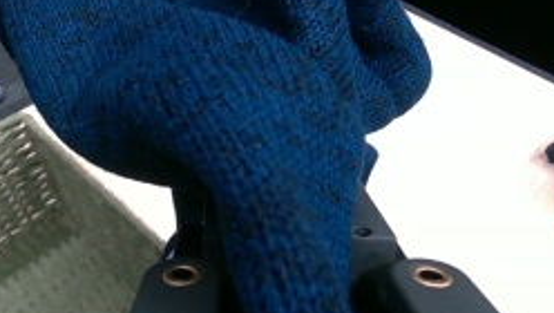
Estimate the camera's range to the spot at (320, 305).
6.4 cm
Estimate the camera's range to the spot at (298, 128).
7.9 cm
Estimate the camera's range to the sweater at (253, 124).
7.5 cm
Estimate the camera's range to the tabletop at (474, 202).
49.1 cm
Estimate the camera's range to the spot at (30, 119).
32.7 cm
Estimate the camera's range to the spot at (92, 10).
9.8 cm
